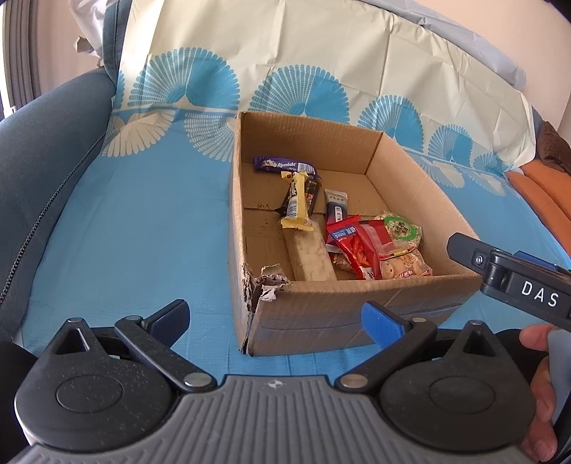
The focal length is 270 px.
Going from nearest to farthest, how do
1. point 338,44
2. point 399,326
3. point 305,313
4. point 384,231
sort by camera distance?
1. point 399,326
2. point 305,313
3. point 384,231
4. point 338,44

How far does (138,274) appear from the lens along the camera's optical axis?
30.2 centimetres

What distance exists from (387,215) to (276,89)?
419mm

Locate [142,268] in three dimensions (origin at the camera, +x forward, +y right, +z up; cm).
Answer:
(30.9, -17.3, -3.8)

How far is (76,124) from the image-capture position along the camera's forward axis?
36.2 centimetres

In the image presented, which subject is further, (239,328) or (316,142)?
(316,142)

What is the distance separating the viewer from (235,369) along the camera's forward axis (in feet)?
0.810

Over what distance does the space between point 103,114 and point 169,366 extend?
63.5 cm

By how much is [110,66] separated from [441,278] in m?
0.800

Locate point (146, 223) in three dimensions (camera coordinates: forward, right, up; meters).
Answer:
(0.364, -0.197, 0.024)

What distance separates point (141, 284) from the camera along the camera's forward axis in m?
0.294

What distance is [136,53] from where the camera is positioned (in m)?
0.453

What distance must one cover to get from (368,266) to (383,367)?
24.8 centimetres

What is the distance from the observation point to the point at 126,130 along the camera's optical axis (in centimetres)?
47.0

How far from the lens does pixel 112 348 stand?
79 mm

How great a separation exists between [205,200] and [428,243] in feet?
1.173

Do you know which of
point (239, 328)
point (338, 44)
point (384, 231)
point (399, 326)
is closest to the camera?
point (399, 326)

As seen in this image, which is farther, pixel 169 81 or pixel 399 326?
pixel 169 81

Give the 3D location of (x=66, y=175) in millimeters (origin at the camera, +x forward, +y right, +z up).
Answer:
(357, -380, 115)

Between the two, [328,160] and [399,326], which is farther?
[328,160]

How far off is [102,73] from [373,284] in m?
0.764

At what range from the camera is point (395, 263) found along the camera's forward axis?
0.848 ft

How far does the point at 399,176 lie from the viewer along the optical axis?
0.417 metres
